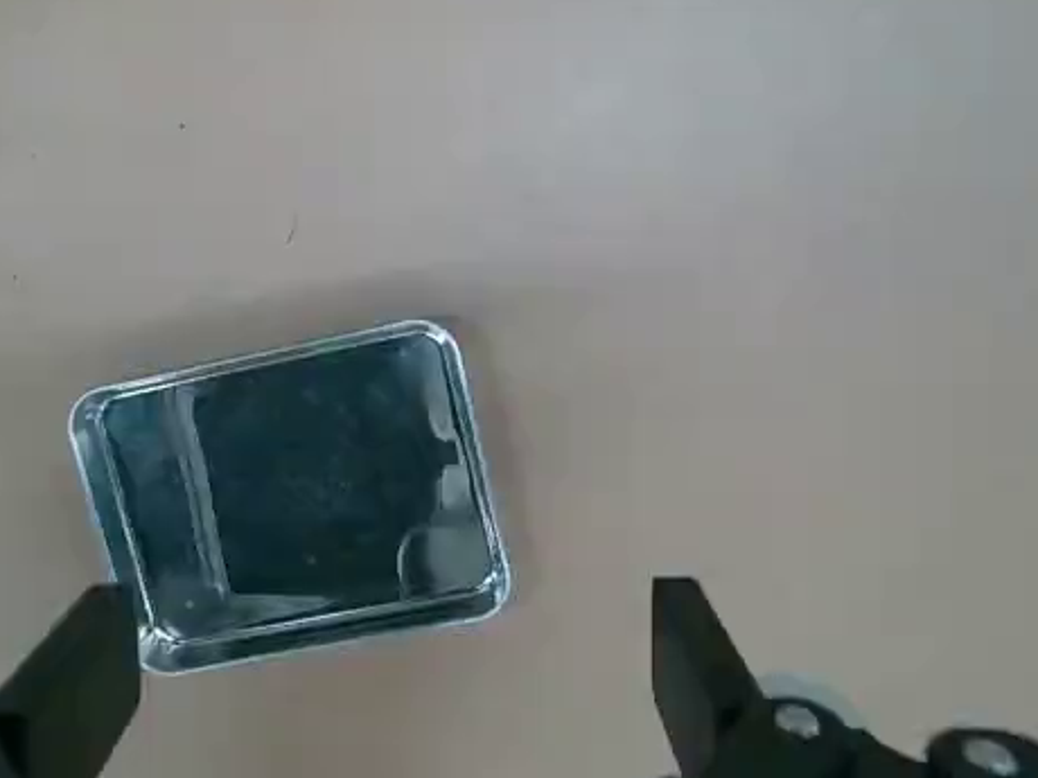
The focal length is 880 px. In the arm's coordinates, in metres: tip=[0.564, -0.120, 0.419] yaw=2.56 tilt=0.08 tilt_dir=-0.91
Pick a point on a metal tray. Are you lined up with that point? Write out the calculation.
Metal tray: pixel (294, 494)
Going straight down, the gripper lands at: (486, 305)
Offset right in the picture ≈ -0.130 m
Offset up in the picture ≈ -0.127 m
Picture right, in the arm's axes = (cos(yaw), sin(yaw)) = (cos(2.56), sin(2.56)) = (-0.836, 0.549)
Picture up, in the arm's axes = (-sin(yaw), cos(yaw)) = (-0.549, -0.836)
Move = offset right * picture right + offset up * picture up = -0.130 * (-0.836, 0.549) + (-0.127) * (-0.549, -0.836) = (0.178, 0.035) m
New position = tip + move = (0.564, -0.120) + (0.178, 0.035) = (0.742, -0.085) m
Length of the move = sqrt(0.178^2 + 0.035^2) = 0.181 m
Lined up (within 0.02 m)? 0.181 >= 0.02, so no
